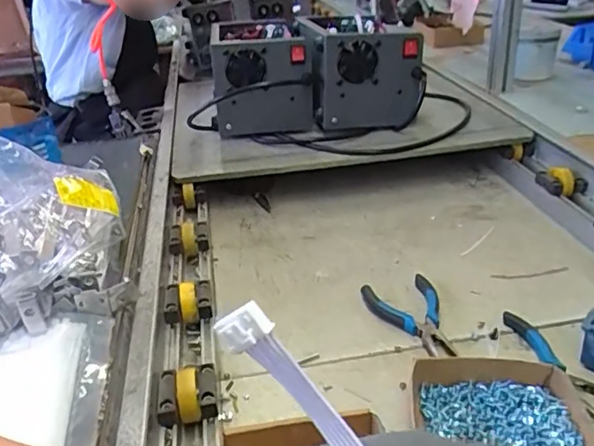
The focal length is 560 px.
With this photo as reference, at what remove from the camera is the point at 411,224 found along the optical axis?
2.884 feet

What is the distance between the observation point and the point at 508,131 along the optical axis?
38.20 inches

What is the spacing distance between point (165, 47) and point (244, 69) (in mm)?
852

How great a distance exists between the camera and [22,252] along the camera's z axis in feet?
1.75

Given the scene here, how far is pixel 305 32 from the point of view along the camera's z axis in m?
0.98

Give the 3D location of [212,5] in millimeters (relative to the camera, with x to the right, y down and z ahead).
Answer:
(-202, -520, 1349)

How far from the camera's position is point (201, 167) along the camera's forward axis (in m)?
0.90

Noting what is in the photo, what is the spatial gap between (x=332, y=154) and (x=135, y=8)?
701 mm

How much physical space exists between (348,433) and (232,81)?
814 mm

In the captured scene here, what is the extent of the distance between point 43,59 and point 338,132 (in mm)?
787

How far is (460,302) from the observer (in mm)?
693

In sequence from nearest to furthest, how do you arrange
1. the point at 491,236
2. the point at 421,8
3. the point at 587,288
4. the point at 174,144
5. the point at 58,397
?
1. the point at 58,397
2. the point at 587,288
3. the point at 491,236
4. the point at 174,144
5. the point at 421,8

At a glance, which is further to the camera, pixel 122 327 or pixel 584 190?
pixel 584 190

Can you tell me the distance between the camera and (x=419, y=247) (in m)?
0.82

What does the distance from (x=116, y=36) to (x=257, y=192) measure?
23.73 inches

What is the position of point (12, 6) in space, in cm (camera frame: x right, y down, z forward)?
(-84.4, -64.3, 167.2)

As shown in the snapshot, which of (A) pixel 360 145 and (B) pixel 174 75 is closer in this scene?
(A) pixel 360 145

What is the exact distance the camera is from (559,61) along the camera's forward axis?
1.38 metres

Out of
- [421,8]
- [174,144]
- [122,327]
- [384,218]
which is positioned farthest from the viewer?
[421,8]

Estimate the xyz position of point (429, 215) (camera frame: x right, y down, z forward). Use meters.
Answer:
(0.207, -0.013, 0.887)

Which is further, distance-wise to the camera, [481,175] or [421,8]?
[421,8]

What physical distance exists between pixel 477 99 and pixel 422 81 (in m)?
0.25

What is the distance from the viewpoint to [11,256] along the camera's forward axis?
1.719 ft
